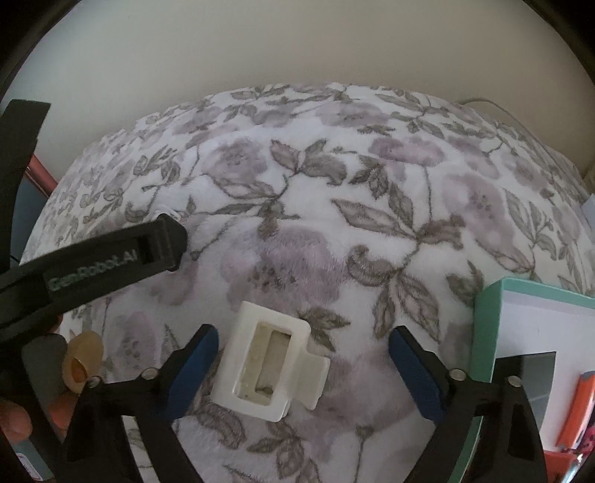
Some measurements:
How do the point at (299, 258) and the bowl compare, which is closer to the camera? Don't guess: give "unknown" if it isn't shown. unknown
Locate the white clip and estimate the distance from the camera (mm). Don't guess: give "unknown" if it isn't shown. (272, 362), 98 millimetres
